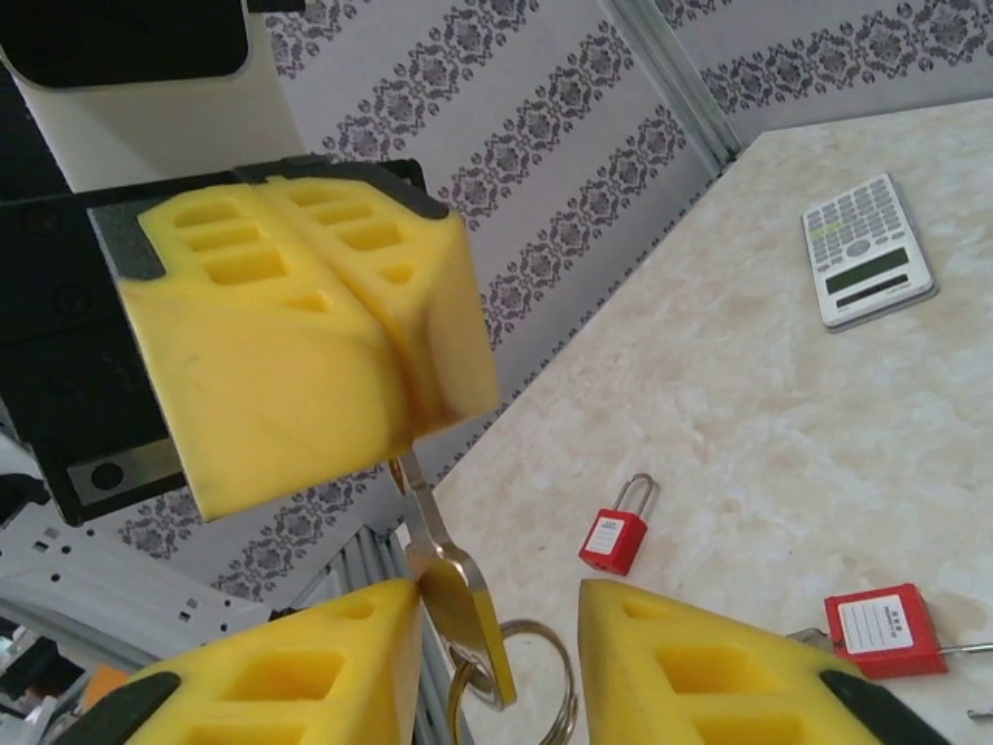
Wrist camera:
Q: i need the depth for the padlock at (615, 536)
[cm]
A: 47.6 cm
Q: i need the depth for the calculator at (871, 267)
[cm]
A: 48.4 cm
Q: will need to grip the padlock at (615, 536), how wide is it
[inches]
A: 1.6 in
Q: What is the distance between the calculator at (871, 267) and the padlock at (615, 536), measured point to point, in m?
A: 0.296 m
